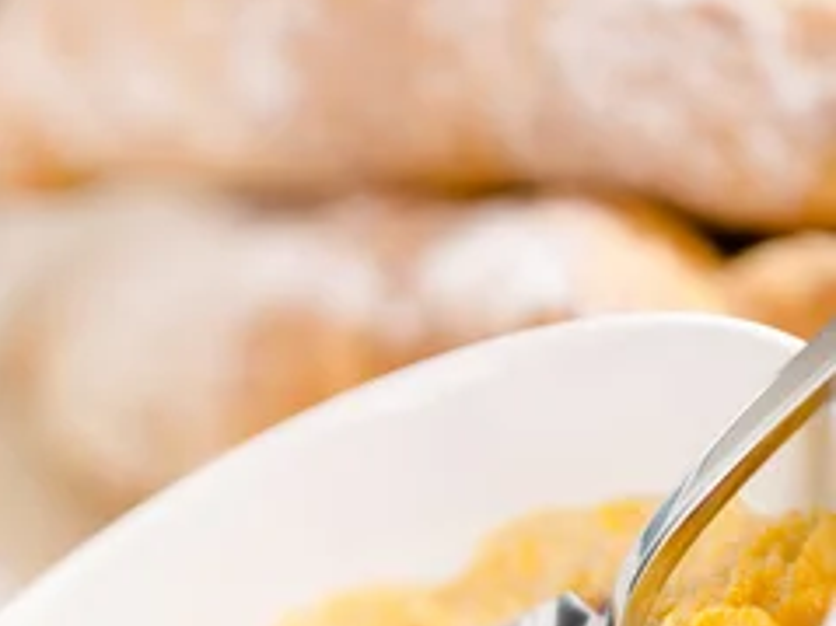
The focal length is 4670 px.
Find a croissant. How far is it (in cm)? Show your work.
Pixel: (299, 316)
Edges: (5, 379), (690, 232)
Size in pixels = √((690 − 5)² + (379 − 232)²) = 701 px
Real size ≈ 10.5 cm
Distance from the camera = focal length × real size ÷ size in pixels = 4670 × 10.5 ÷ 701 = 70.0 cm
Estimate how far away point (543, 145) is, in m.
0.677
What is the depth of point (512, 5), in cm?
67.2
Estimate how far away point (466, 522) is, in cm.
55.8
